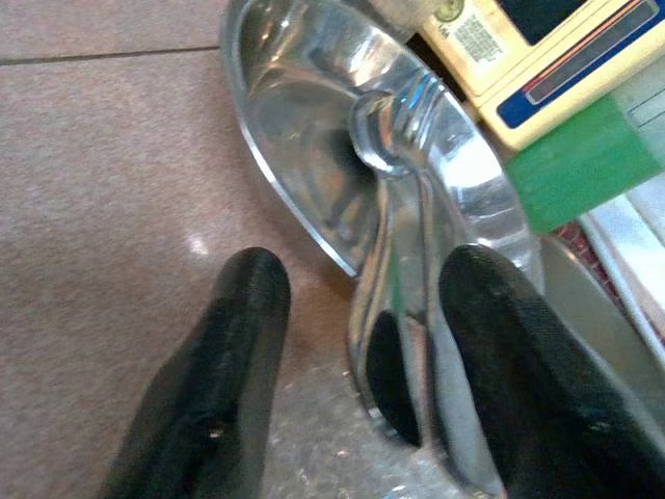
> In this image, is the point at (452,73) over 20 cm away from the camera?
Yes.
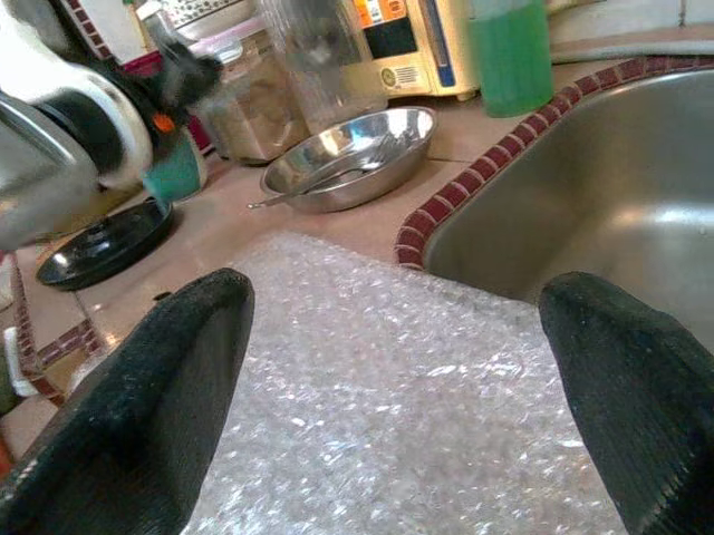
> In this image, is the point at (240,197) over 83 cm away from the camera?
No.
